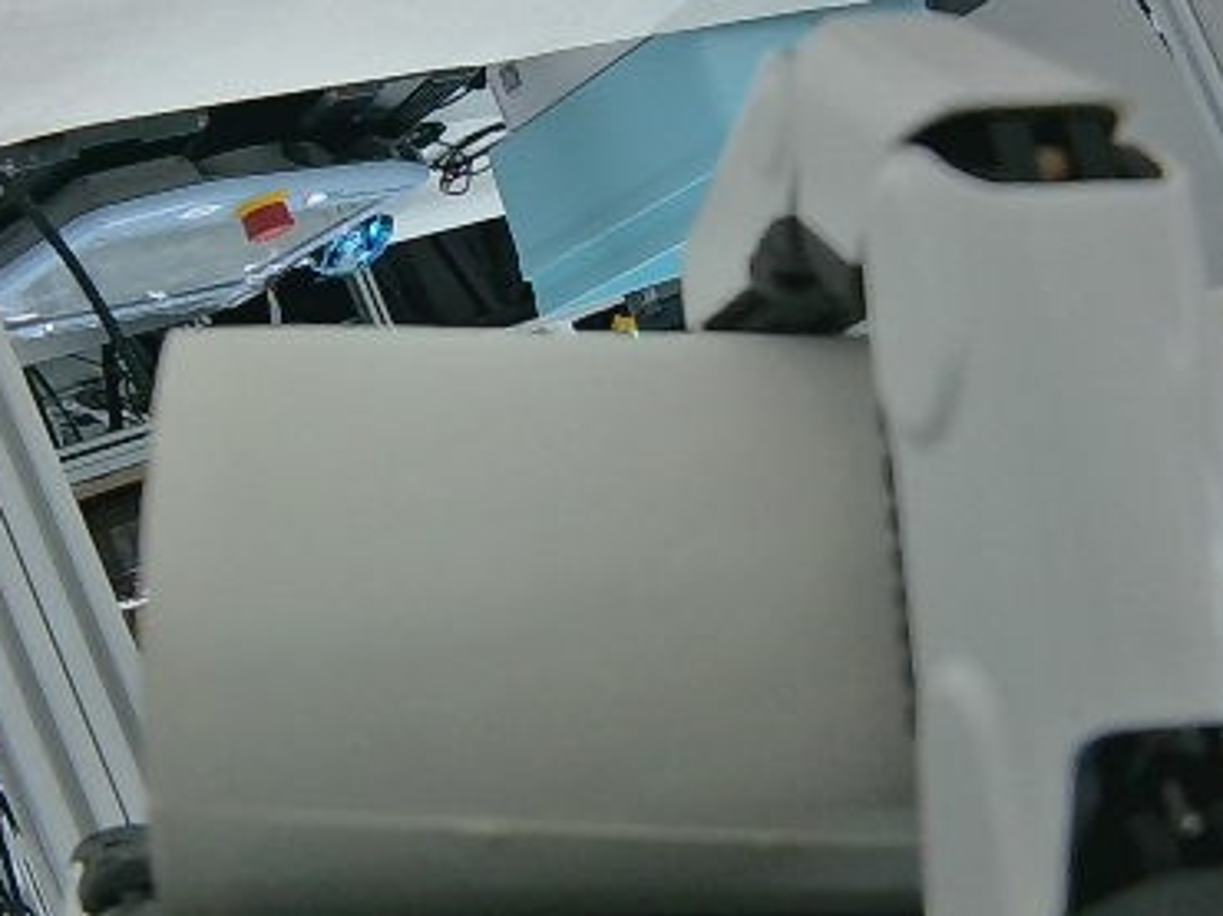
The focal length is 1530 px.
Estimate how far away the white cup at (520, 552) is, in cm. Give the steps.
Actual span: about 4.1 cm
Endpoints: (514, 333), (532, 915)
Span in the image = sqrt((532 - 514)^2 + (915 - 333)^2) = 582 px
Depth = focal length * actual span / span in the image = 1530 * 4.1 / 582 = 10.8 cm
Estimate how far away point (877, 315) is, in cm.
9.4
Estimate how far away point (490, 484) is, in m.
0.107
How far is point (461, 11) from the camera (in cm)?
75.0
